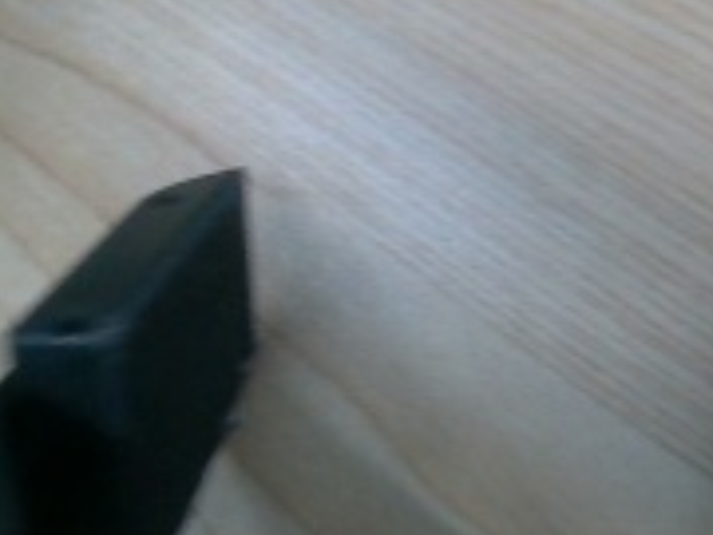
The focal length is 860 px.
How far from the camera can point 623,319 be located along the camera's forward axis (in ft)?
0.344

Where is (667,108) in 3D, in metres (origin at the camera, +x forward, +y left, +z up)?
(0.116, -0.044, 0.022)

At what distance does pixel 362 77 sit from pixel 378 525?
6.2 cm

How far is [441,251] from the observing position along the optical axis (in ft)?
0.365

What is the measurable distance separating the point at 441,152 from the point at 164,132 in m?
0.039

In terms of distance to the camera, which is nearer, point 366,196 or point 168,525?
point 168,525

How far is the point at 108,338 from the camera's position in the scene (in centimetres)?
6.5

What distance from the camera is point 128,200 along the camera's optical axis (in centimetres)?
11.9

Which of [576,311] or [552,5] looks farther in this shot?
[552,5]

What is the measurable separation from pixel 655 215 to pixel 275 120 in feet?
0.177

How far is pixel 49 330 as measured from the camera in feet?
0.215

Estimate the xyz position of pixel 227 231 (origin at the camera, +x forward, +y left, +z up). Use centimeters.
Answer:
(8.7, 1.2, 0.4)

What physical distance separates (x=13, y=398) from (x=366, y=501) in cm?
4.5

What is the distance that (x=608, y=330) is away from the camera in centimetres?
10.5

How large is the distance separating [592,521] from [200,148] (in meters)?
0.070

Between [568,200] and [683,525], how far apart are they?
0.042 meters

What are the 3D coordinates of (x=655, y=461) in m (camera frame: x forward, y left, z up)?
(0.098, -0.034, -0.022)

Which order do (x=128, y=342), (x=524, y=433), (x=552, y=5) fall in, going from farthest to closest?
1. (x=552, y=5)
2. (x=524, y=433)
3. (x=128, y=342)

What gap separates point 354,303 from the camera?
0.360 feet

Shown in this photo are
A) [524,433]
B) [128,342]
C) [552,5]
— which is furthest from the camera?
[552,5]

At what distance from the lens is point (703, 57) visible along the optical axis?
119 millimetres

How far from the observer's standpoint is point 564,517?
0.096 metres
